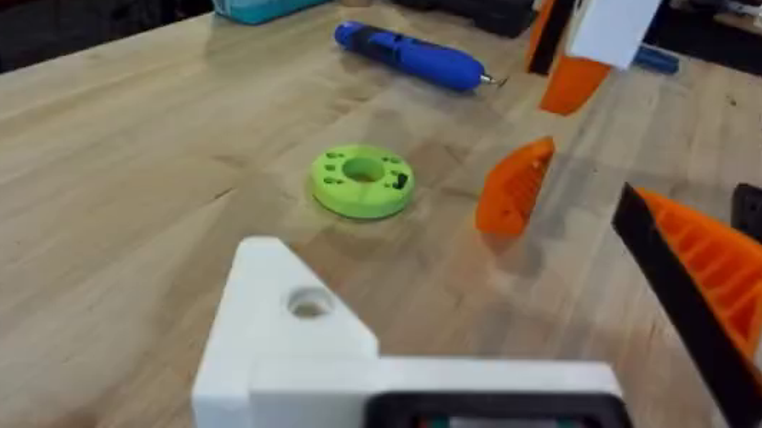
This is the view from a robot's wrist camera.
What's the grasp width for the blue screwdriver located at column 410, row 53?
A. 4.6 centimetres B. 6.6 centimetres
A

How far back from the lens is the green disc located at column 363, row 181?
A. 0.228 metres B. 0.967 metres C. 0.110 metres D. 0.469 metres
D

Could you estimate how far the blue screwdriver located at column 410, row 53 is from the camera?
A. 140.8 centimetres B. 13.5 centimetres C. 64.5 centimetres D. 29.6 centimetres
C

